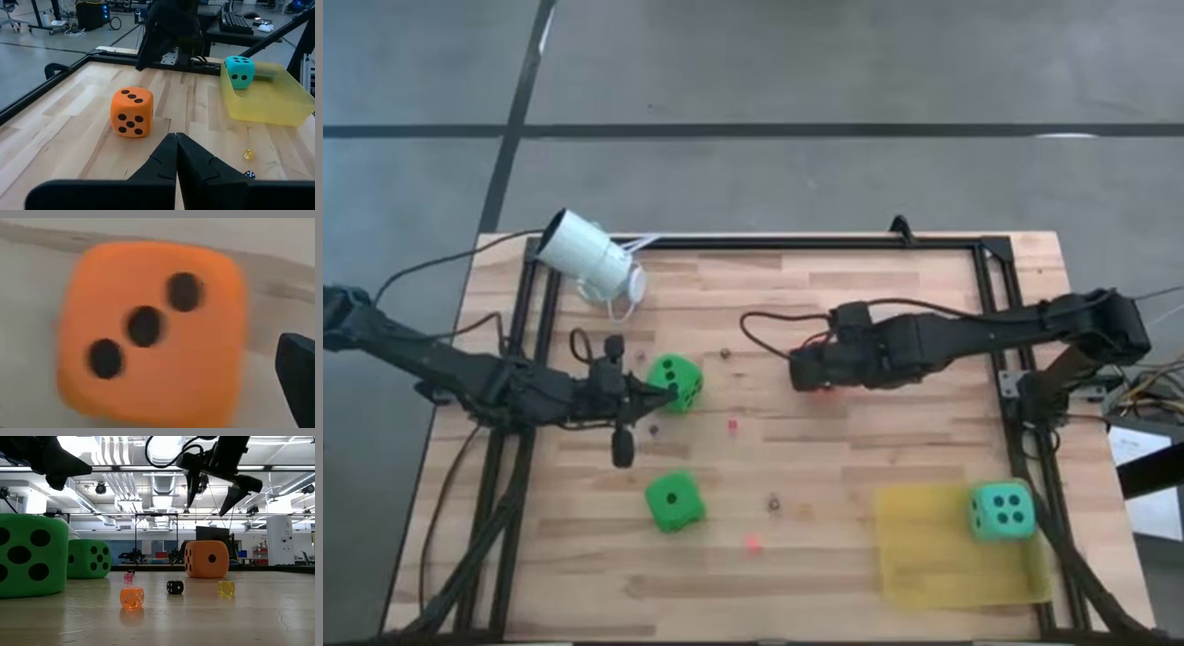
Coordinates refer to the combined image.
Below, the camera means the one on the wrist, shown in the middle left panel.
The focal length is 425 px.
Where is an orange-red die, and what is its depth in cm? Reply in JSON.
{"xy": [152, 337], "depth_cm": 17.9}
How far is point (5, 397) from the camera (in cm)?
26.6
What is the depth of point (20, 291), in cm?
27.8
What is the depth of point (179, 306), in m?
0.179
